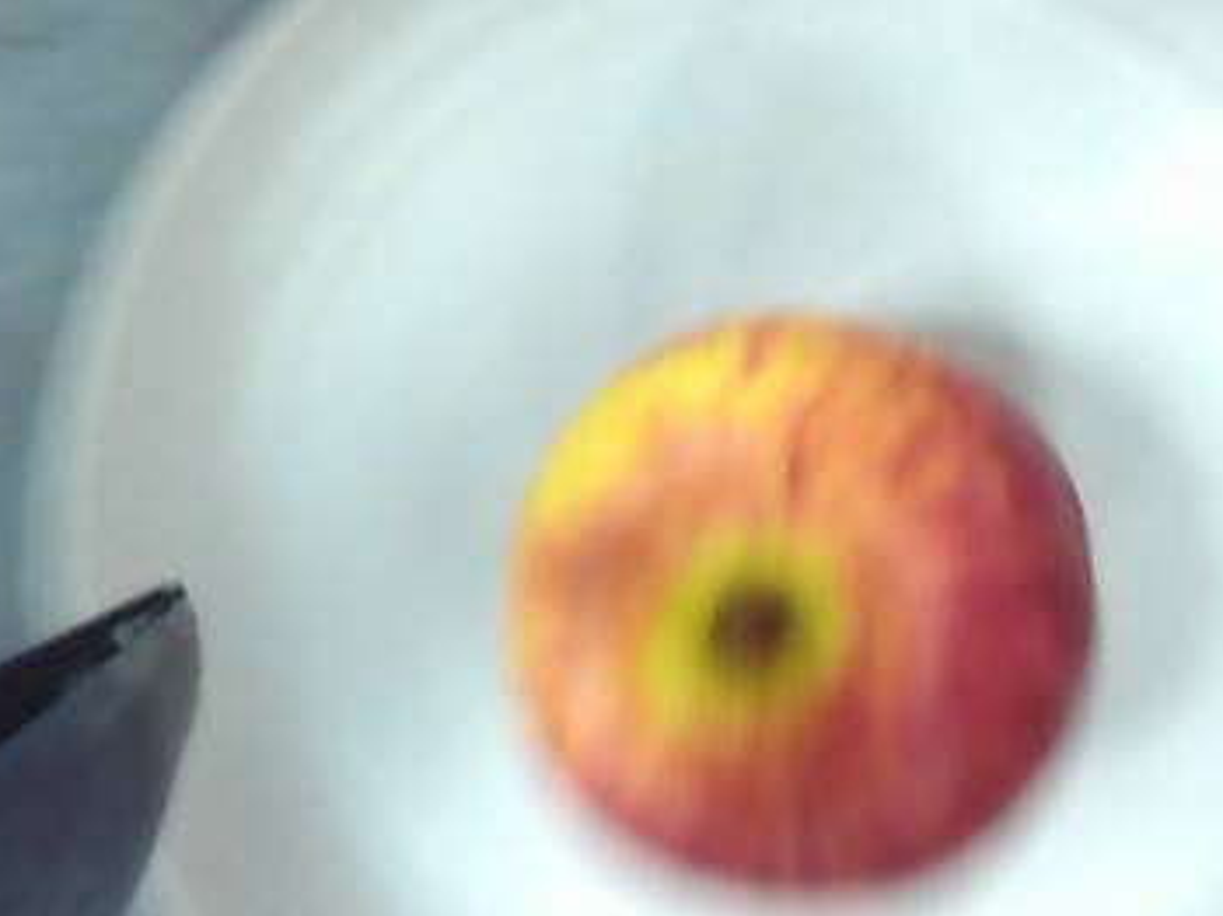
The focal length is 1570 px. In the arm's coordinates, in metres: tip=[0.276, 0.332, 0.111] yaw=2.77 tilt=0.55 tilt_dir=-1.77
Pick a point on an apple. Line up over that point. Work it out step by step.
Apple: at (801, 596)
Spot straight below the gripper: (802, 624)
Error right in the picture ≈ 0.000 m
Error up in the picture ≈ 0.003 m
Picture right, in the arm's axes = (cos(yaw), sin(yaw)) = (cos(2.77), sin(2.77)) = (-0.932, 0.363)
Picture up, in the arm's axes = (-sin(yaw), cos(yaw)) = (-0.363, -0.932)
Move = error right · picture right + error up · picture up = 0.000 · (-0.932, 0.363) + 0.003 · (-0.363, -0.932) = (-0.001, -0.003) m
New position = tip + move = (0.276, 0.332) + (-0.001, -0.003) = (0.275, 0.329) m
Length of the move = √((-0.001)² + (-0.003)²) = 0.003 m
Lined up to begin with (within 0.02 m)? 0.003 < 0.02, so yes
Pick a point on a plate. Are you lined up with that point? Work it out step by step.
Plate: at (1133, 124)
Spot straight below the gripper: (802, 624)
Error right in the picture ≈ 0.043 m
Error up in the picture ≈ 0.071 m
Picture right, in the arm's axes = (cos(yaw), sin(yaw)) = (cos(2.77), sin(2.77)) = (-0.932, 0.363)
Picture up, in the arm's axes = (-sin(yaw), cos(yaw)) = (-0.363, -0.932)
Move = error right · picture right + error up · picture up = 0.043 · (-0.932, 0.363) + 0.071 · (-0.363, -0.932) = (-0.066, -0.051) m
New position = tip + move = (0.276, 0.332) + (-0.066, -0.051) = (0.210, 0.281) m
Length of the move = √((-0.066)² + (-0.051)²) = 0.083 m
Lined up (within 0.02 m)? 0.083 ≥ 0.02, so no
